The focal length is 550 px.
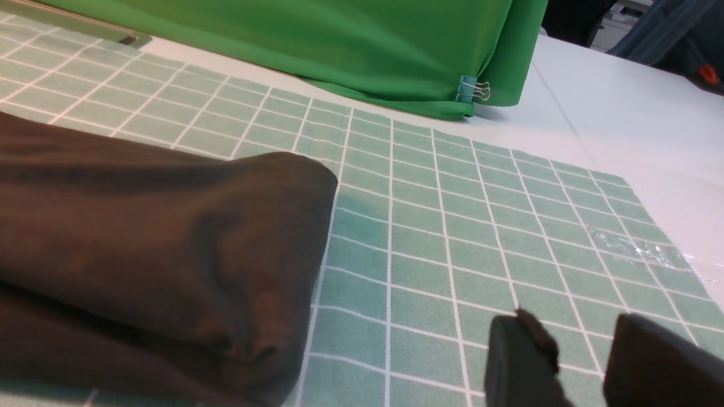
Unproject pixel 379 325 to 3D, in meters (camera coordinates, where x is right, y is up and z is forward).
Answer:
(0.011, -0.078, 0.351)

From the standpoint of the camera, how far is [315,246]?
1.130 ft

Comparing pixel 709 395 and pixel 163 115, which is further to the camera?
pixel 163 115

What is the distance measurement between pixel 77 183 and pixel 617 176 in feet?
1.911

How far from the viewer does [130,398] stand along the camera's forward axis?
26.6cm

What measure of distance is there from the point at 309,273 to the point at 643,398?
0.239 metres

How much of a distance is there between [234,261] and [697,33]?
4.149ft

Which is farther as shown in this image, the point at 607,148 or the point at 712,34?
the point at 712,34

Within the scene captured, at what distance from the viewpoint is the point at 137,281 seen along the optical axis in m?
0.261

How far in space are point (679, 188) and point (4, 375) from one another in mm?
701

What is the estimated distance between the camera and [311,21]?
0.651 meters

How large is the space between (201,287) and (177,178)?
0.342ft

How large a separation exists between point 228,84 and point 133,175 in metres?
0.289

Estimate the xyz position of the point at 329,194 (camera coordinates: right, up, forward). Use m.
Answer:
(-0.024, 0.006, 0.401)

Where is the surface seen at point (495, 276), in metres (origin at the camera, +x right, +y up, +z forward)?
(0.104, -0.057, 0.427)

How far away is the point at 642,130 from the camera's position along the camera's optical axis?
0.833 meters

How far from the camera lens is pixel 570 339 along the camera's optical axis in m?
0.384

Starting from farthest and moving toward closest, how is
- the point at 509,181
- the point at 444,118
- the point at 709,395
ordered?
the point at 444,118 > the point at 509,181 > the point at 709,395

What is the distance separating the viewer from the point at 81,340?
0.841ft

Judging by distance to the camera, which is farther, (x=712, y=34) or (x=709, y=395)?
(x=712, y=34)

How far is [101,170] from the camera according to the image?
32.8cm

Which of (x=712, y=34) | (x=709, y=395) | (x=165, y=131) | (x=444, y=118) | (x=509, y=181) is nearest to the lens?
(x=709, y=395)

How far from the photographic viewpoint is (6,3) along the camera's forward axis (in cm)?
63.2
